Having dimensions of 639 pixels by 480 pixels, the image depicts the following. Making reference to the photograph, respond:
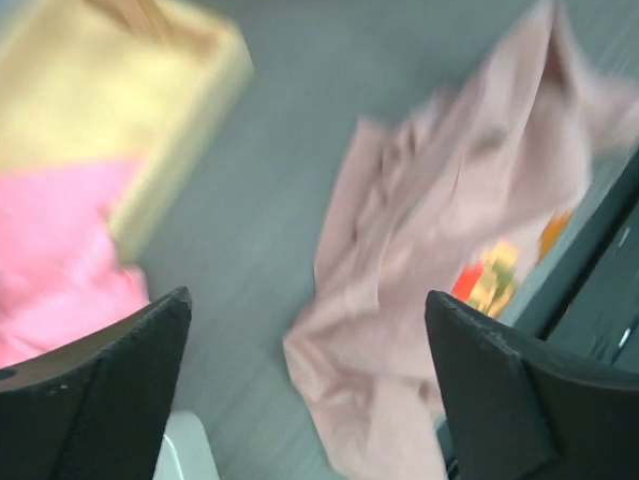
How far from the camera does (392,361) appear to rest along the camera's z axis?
348 mm

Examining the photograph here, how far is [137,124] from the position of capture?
46.6cm

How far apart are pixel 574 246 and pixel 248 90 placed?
1.263 ft

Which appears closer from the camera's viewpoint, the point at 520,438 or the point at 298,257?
the point at 520,438

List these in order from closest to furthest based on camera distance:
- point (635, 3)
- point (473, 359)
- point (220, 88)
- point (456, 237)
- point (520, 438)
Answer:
1. point (520, 438)
2. point (473, 359)
3. point (456, 237)
4. point (220, 88)
5. point (635, 3)

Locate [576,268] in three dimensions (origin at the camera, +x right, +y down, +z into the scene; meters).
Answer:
(0.260, 0.029, 0.421)

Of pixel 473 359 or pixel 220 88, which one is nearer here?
pixel 473 359

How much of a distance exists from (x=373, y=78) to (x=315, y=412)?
355 mm

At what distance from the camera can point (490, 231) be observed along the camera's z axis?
0.37 meters

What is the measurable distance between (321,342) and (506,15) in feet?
1.39

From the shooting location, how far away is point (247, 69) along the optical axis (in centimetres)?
46.7

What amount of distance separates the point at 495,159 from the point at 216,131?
29.0 cm

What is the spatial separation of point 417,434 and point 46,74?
55.0 centimetres

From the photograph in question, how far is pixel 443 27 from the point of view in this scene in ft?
1.58

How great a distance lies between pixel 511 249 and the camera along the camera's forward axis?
35.3cm

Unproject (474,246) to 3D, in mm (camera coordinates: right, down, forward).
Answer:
(132, 6, 357)

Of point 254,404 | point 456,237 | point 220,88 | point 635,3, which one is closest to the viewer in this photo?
point 456,237

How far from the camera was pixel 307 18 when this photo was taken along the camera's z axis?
1.610 feet

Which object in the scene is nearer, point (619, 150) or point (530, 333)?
point (530, 333)

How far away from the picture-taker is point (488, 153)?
14.66 inches

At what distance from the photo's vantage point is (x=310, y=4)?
1.623 ft

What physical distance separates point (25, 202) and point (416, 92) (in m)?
0.44

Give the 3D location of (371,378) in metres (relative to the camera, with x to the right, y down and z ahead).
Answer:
(0.045, 0.118, 0.358)
